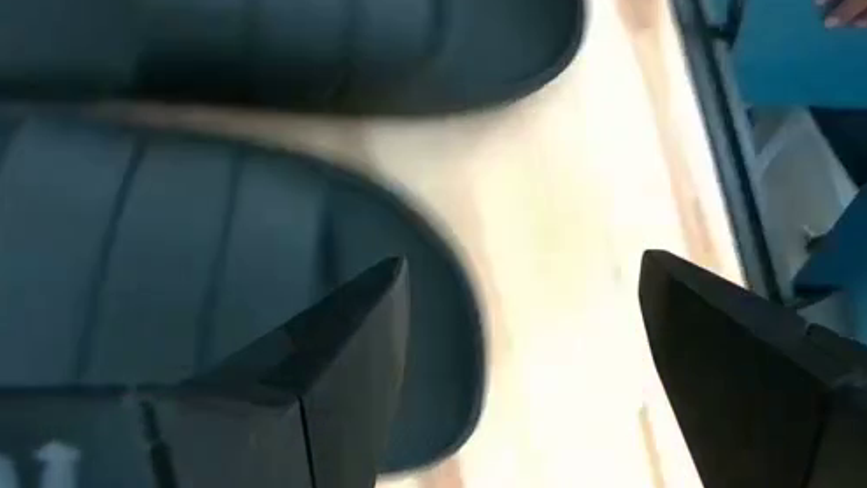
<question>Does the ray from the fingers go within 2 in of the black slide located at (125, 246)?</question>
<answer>no</answer>
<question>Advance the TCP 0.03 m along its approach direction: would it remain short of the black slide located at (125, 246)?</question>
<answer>no</answer>
